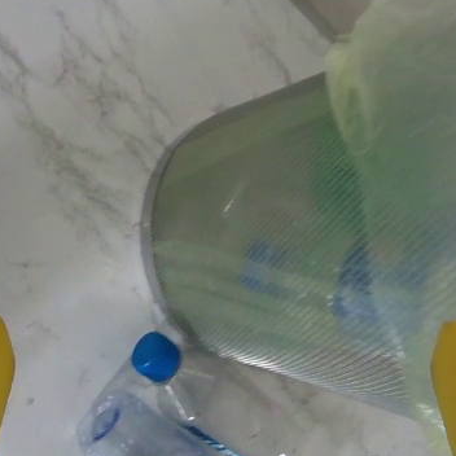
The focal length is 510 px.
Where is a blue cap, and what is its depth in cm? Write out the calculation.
Location: (157, 356)
Endpoints: (136, 344), (176, 370)
Size in pixels = √((176 − 136)² + (370 − 344)²) = 48 px
Physical size ≈ 3.3 cm
Distance from the camera = focal length × physical size / size in pixels = 510 × 3.3 / 48 = 35.1 cm
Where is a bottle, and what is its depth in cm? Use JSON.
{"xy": [216, 406], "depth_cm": 35.7}
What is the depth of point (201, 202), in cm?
33.5
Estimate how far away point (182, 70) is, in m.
0.435
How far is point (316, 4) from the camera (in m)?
0.576
